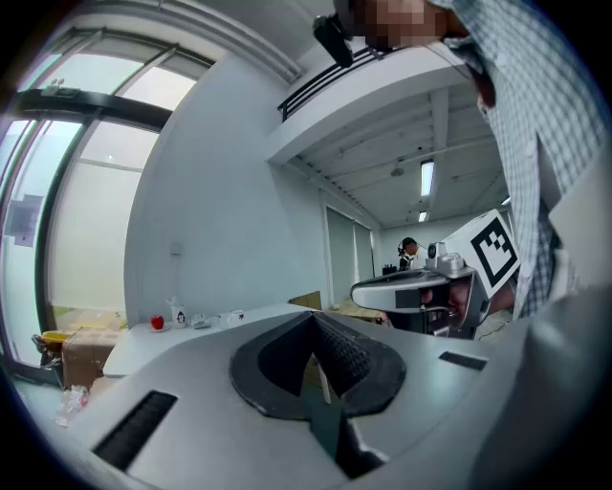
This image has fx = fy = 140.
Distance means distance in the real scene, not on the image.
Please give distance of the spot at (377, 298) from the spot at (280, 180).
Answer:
Roughly 186.4 centimeters.
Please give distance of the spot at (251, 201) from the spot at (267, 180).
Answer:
Roughly 36.6 centimeters.
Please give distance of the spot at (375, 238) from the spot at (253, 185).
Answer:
Roughly 444.1 centimeters.
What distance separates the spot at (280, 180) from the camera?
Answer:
Roughly 172.5 centimeters.
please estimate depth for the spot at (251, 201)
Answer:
Roughly 138.9 centimeters.
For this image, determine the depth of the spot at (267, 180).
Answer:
Roughly 156.3 centimeters.
